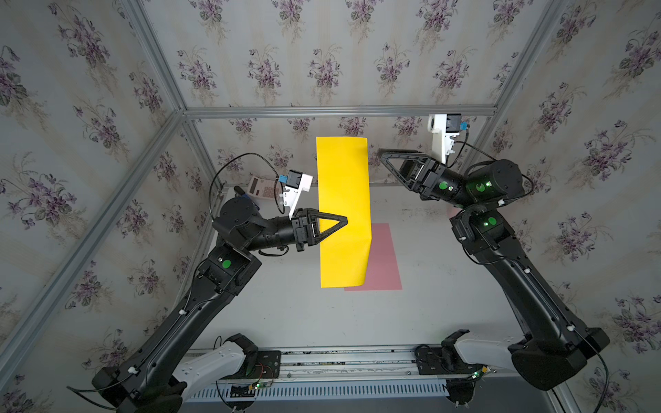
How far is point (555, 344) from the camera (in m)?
0.388
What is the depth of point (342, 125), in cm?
105.1
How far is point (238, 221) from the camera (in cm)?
40.3
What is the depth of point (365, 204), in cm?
50.8
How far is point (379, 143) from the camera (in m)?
1.123
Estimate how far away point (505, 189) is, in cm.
38.6
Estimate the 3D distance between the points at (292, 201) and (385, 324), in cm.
59.2
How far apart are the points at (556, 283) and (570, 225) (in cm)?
18.0
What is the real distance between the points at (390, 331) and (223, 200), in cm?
90.5
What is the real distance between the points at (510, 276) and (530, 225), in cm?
57.1
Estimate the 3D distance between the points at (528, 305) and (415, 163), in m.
0.298
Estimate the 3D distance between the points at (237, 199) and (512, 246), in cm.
48.1
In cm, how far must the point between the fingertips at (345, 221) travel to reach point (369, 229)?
5.3
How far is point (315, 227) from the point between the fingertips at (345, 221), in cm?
6.1
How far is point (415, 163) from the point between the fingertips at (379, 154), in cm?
6.6
